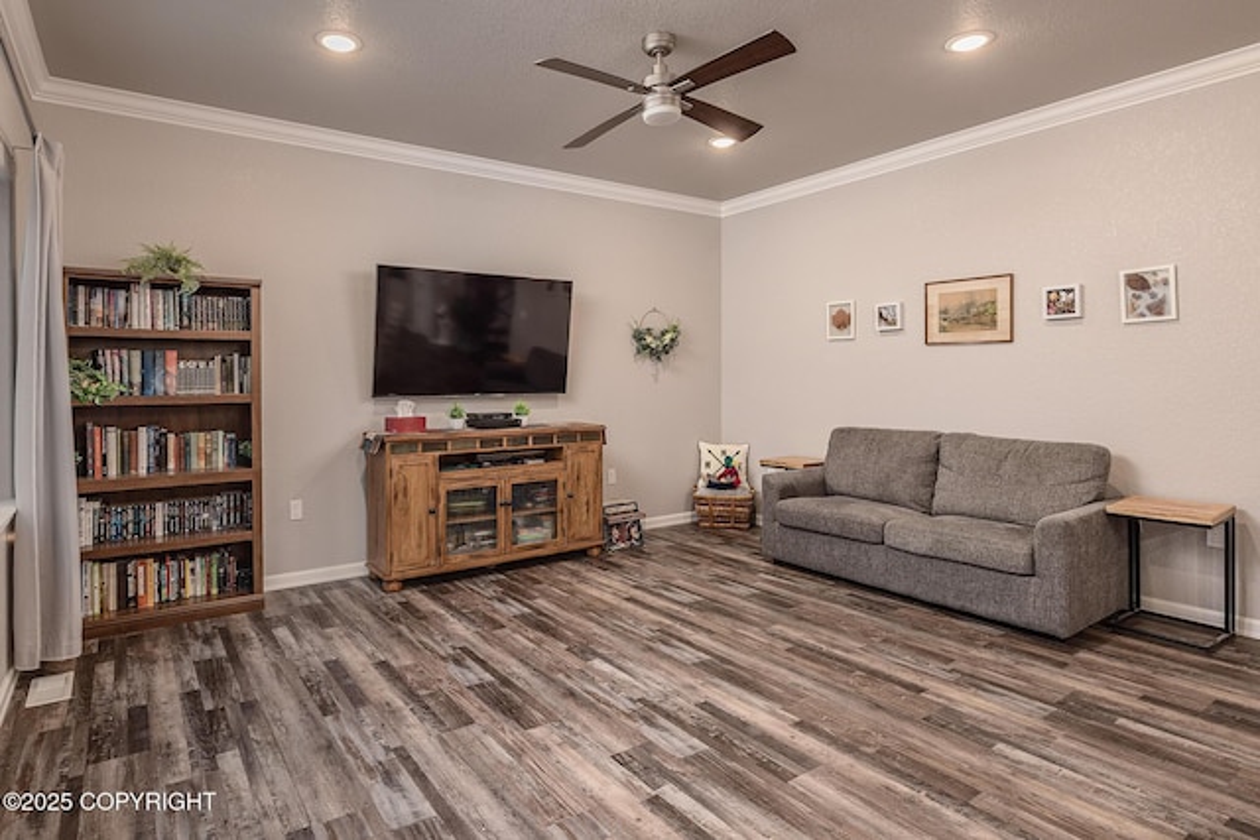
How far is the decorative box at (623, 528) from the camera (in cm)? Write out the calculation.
Edge pixels: (622, 500), (622, 549)
Physical size ≈ 35.4 cm
Size in pixels = 549 - 500 = 49 px
Focal length ≈ 730 px
Distance from the camera = focal length * physical size / size in pixels = 730 * 35.4 / 49 = 527.4 cm
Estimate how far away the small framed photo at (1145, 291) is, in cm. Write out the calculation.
Edge pixels: (1120, 294), (1176, 294)
Physical size ≈ 29.1 cm
Size in pixels = 1176 - 1120 = 56 px
Distance from the camera = focal length * physical size / size in pixels = 730 * 29.1 / 56 = 379.3 cm
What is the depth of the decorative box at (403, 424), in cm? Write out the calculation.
Edge pixels: (384, 425), (426, 424)
Physical size ≈ 25.7 cm
Size in pixels = sqrt((426 - 384)^2 + (425 - 424)^2) = 42 px
Distance from the camera = focal length * physical size / size in pixels = 730 * 25.7 / 42 = 446.7 cm
